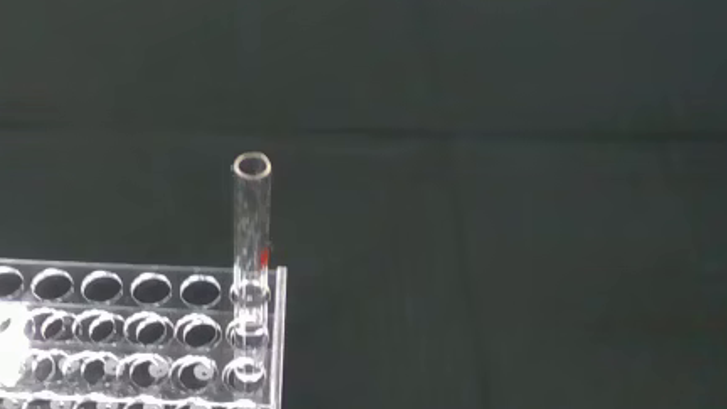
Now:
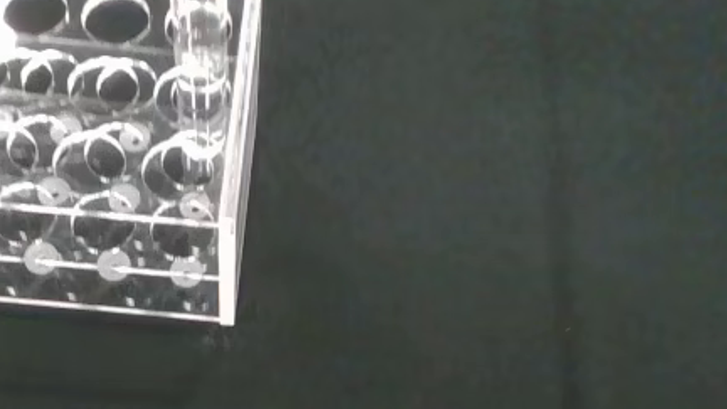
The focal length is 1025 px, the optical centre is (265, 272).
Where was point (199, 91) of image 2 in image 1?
[248, 335]
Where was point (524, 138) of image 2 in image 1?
[460, 361]
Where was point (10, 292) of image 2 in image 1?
out of view
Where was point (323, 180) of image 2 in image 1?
[329, 393]
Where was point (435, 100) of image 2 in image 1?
[399, 339]
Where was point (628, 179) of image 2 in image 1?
[531, 385]
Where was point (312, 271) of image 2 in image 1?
out of view
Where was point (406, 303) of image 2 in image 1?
out of view
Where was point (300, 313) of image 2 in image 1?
out of view
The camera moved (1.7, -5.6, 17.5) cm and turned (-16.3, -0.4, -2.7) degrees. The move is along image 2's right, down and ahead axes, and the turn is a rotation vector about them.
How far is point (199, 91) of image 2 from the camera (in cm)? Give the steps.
Match in image 1: (248, 335)
Lens distortion: small
Without the rotation = (248, 335) rotated by (16.3, 0.4, 2.7) degrees = (259, 39)
Shift in x = 259 - 199 = 60 px
Pixels from centre = 259 - 265 = -6 px
Depth = (focal length * move right - pixels from centre * move ahead) / shift = (1025 * 1.7 - (-6) * 17.5) / 60 = (1742.5 - (-105)) / 60 = 1847.5 / 60 = 30.8 cm
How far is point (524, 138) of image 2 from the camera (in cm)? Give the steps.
Match in image 1: (460, 361)
Lens distortion: small
Without the rotation = (460, 361) rotated by (16.3, 0.4, 2.7) degrees = (473, 76)
Shift in y = 76 - 138 = -62 px
Pixels from centre = 76 - 272 = -196 px
Depth = (focal length * move down - pixels from centre * move ahead) / shift = (1025 * (-5.6) - (-196) * 17.5) / (-62) = (-5740 - (-3430)) / (-62) = -2310 / (-62) = 37.3 cm
